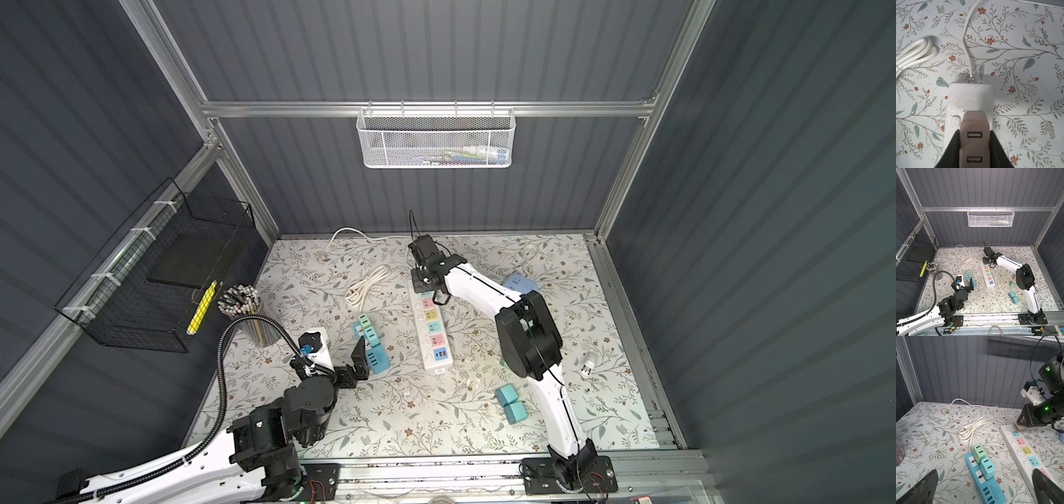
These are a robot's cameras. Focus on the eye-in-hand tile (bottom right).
Q: Would lining up on the blue power strip seen at (997,495) mean heading right?
A: yes
Q: How far forward until the jaws are level with the blue power strip seen at (997,495) (mm)? Just the number.
A: 73
Q: To line the tool tip up with the blue power strip seen at (997,495), do you move up or down in the image?
A: down
